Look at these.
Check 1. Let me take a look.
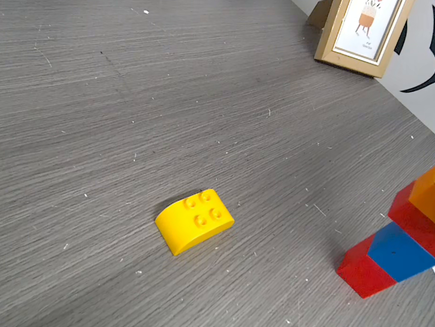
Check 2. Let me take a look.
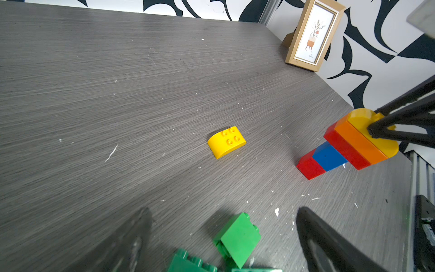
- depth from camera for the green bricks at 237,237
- 16.1 centimeters
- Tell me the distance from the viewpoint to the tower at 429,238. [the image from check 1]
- 23.5 centimeters
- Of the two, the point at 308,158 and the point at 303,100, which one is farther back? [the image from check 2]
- the point at 303,100
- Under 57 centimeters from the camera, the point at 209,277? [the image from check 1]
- yes
